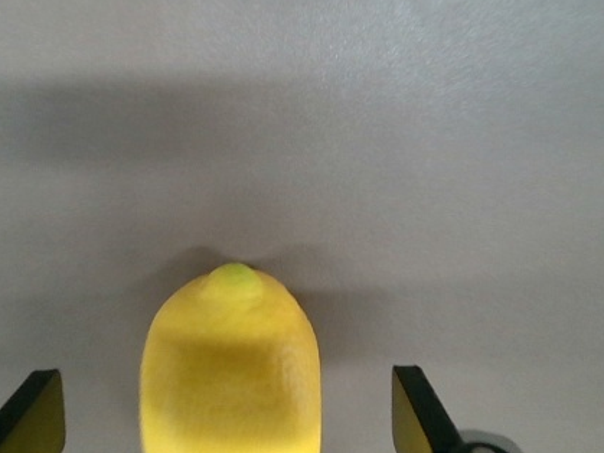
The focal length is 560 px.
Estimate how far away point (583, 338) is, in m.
0.215
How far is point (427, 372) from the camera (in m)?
0.218
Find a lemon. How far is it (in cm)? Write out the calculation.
Location: (229, 377)
Edge pixels: (140, 390), (319, 390)
Size in pixels = 319 - 140 = 179 px
Real size ≈ 5.5 cm
Depth = focal length · real size / size in pixels = 560 · 5.5 / 179 = 17.2 cm
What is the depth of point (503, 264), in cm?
21.0
